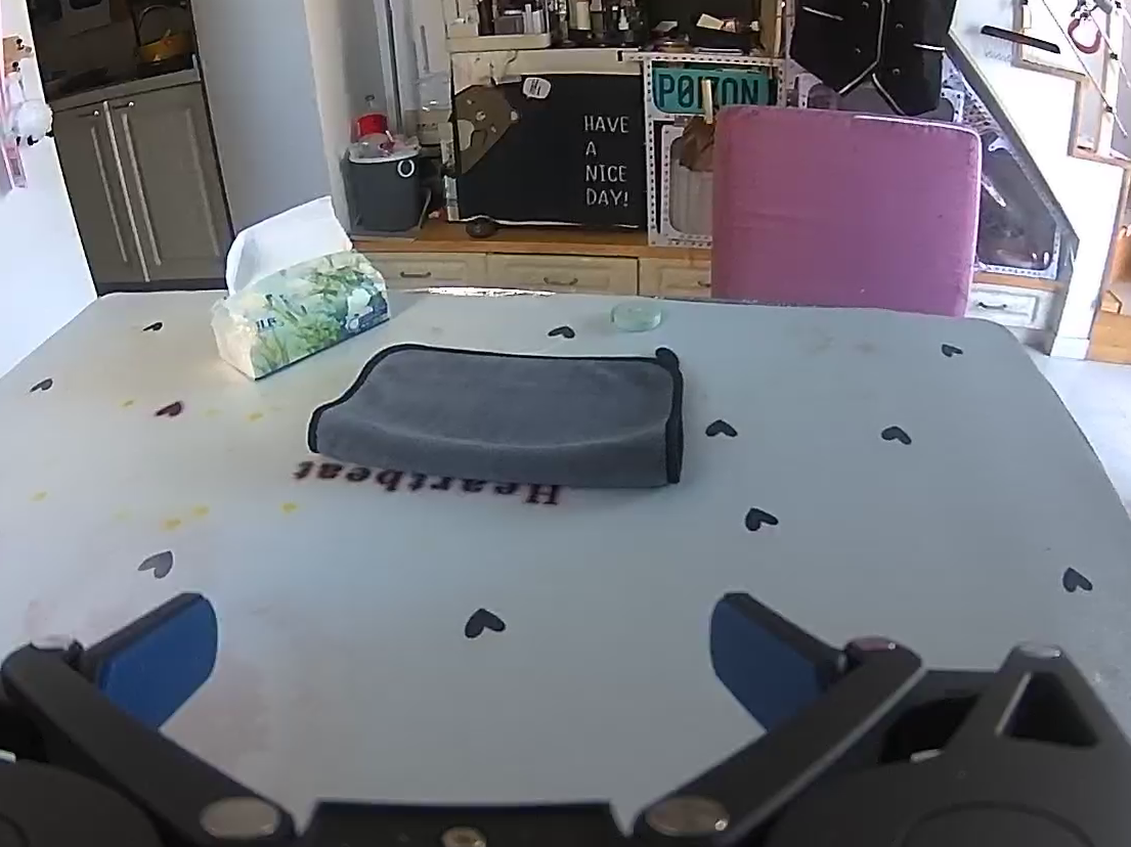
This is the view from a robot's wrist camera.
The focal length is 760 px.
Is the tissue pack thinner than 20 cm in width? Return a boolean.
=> True
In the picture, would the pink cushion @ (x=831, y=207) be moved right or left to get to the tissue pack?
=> Left
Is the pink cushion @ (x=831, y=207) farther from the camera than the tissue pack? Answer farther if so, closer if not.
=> Farther
